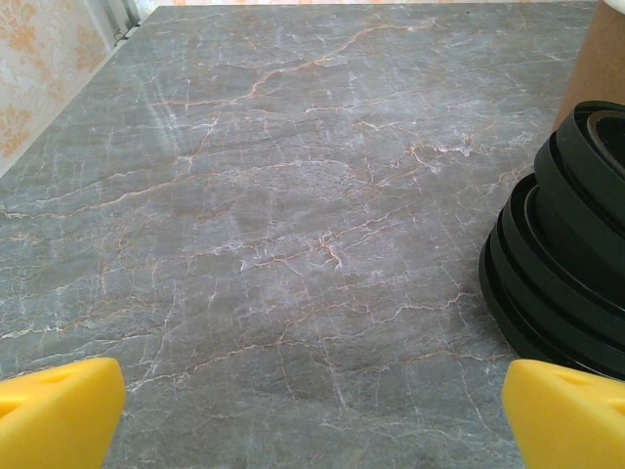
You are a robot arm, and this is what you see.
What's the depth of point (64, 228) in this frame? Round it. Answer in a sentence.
It's roughly 22 cm from the lens.
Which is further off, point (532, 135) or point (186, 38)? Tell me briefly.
Point (186, 38), I'd say.
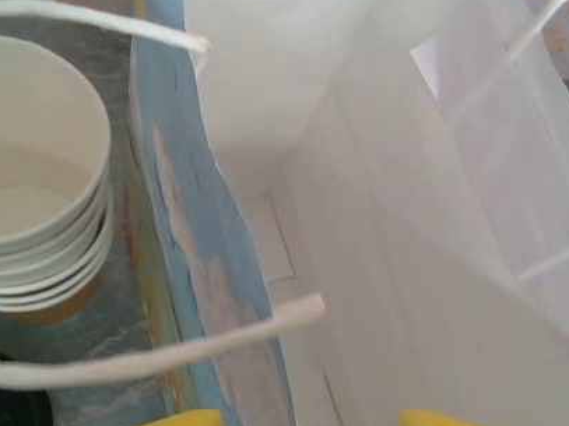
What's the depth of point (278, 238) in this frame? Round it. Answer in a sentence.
It's roughly 41 cm from the lens.
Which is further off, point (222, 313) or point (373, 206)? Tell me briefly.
Point (373, 206), I'd say.
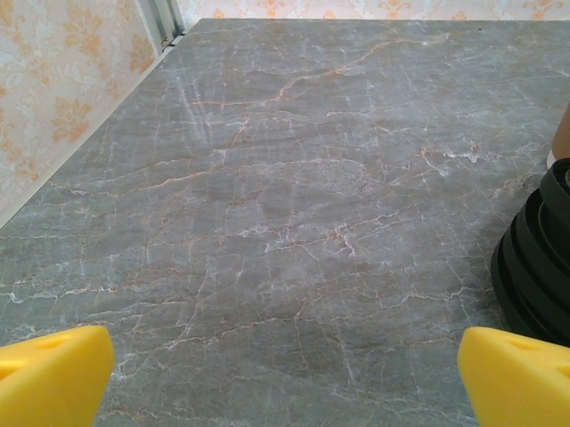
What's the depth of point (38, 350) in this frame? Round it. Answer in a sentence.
It's roughly 8 cm from the lens.
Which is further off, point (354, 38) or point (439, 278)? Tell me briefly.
Point (354, 38), I'd say.
